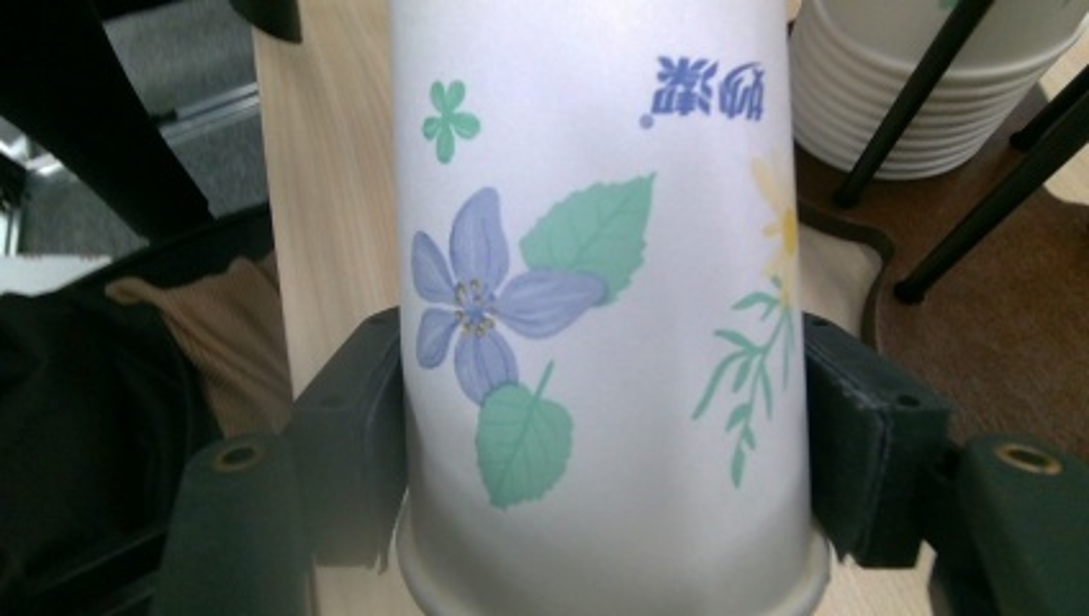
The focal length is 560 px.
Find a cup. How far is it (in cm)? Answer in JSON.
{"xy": [604, 309], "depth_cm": 5.1}
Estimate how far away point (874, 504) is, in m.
0.062
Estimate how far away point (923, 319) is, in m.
0.168
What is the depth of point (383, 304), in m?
0.205
